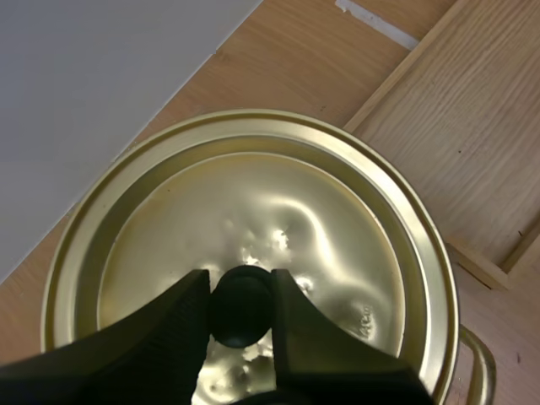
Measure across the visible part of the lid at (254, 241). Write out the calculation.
Actual span ≈ 16.2 cm
Edge pixels: (71, 219), (449, 266)
Apparent span = √((449 - 71)² + (266 - 219)²) = 381 px
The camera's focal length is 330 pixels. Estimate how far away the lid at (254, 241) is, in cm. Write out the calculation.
Depth = focal length × actual span / apparent span = 330 × 16.2 / 381 = 14.0 cm
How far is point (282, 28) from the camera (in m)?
0.306
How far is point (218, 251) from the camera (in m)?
0.150
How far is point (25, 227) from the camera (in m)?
0.294
